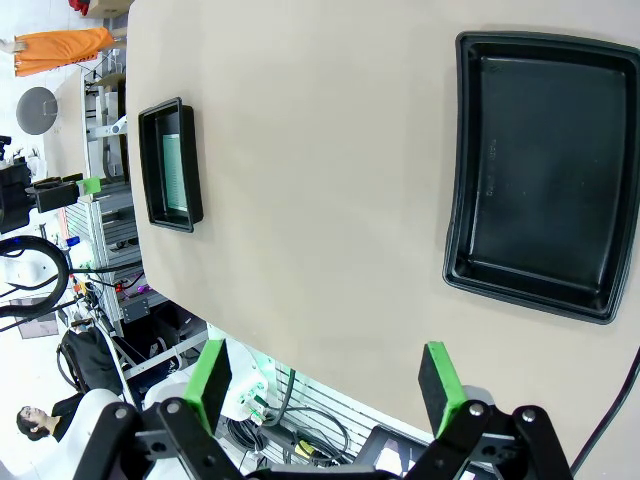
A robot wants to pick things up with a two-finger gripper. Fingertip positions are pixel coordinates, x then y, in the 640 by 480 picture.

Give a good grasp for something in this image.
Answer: [[169, 92], [170, 125]]

